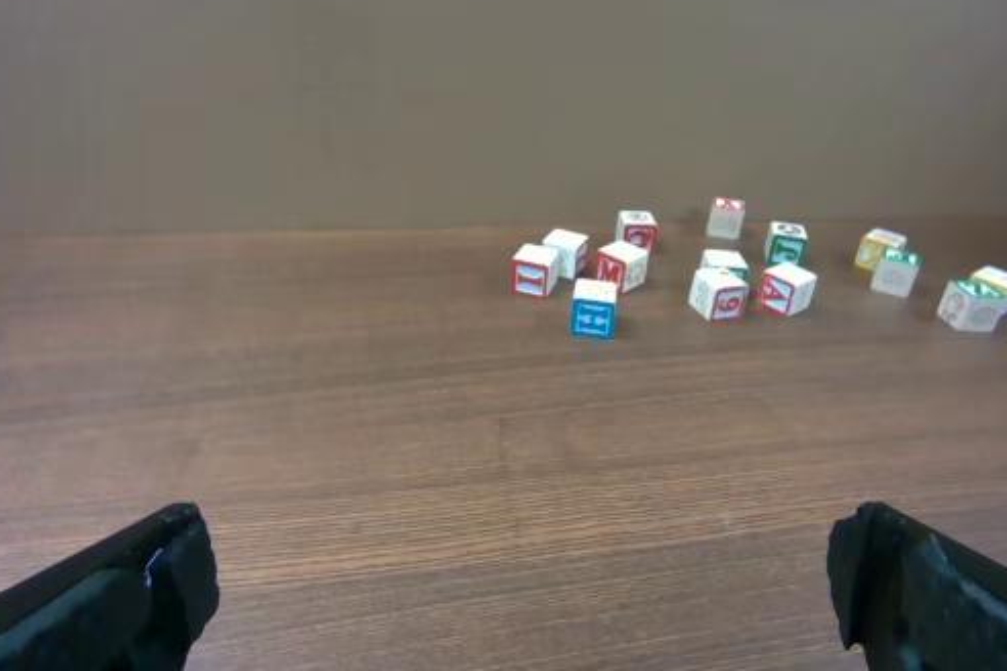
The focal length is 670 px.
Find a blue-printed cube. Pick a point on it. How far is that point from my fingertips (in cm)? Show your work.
Where the fingertips would meet: pixel (527, 539), depth ≈ 9.5 cm
Blue-printed cube: pixel (594, 291), depth ≈ 46.8 cm
Ahead = object depth − fingertip depth = 46.8 − 9.5 = 37.3 cm
Right of the fingertips ≈ 4.4 cm
Down from the fingertips ≈ -4.3 cm
Total distance = √(ahead² + right² + down²) = √(37.3² + 4.4² + (-4.3)²) = 37.8 cm
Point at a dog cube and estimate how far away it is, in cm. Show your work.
Position in the image: (789, 281)
Opposite edges: (759, 281), (812, 298)
Size in pixels = √((812 − 759)² + (298 − 281)²) = 56 px
Real size ≈ 4.2 cm
Depth = focal length × real size ÷ size in pixels = 670 × 4.2 ÷ 56 = 50.2 cm
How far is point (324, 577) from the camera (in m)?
0.29
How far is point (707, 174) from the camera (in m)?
0.65
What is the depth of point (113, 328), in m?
0.44
